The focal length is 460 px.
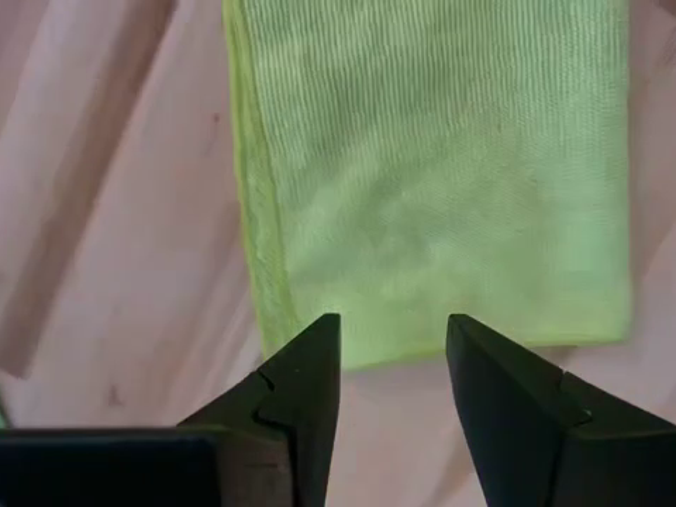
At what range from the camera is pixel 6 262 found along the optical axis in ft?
0.63

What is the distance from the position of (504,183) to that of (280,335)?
11.1 centimetres

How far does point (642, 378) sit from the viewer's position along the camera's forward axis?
0.635 ft

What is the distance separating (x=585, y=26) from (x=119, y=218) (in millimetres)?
197

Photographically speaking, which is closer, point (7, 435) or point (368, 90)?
point (7, 435)

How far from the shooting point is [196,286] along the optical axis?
19.1cm

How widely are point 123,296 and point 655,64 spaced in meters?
0.23

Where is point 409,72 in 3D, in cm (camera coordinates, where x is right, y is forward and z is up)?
(2.7, 17.3, 6.9)

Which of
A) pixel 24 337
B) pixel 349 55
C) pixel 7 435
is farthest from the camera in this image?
pixel 24 337

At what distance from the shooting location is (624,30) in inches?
6.62

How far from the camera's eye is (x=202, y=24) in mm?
173

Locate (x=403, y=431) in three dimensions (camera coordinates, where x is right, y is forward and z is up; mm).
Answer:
(29, 201, -79)

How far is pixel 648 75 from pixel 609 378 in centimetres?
12.7

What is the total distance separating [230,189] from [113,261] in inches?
2.26

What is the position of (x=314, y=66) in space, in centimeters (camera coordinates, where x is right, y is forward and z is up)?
(-0.9, 17.2, 7.0)

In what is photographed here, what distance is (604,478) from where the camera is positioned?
4.9 cm

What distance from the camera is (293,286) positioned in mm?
189

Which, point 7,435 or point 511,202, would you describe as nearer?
point 7,435

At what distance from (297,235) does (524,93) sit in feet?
0.34

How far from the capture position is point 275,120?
0.18 meters

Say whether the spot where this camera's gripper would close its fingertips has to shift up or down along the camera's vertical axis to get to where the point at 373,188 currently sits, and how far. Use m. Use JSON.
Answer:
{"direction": "up", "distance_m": 0.046}

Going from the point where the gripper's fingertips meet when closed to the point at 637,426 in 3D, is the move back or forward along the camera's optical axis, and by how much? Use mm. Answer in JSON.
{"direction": "back", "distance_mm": 53}

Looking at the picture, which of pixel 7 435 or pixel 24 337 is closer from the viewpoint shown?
pixel 7 435

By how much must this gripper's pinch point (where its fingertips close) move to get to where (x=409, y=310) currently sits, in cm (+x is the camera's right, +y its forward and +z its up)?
(1.5, 8.2, -0.4)

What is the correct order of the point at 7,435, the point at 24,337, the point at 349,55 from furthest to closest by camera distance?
the point at 24,337
the point at 349,55
the point at 7,435

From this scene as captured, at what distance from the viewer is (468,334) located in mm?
90

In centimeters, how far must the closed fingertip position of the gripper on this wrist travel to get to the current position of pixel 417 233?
8.3
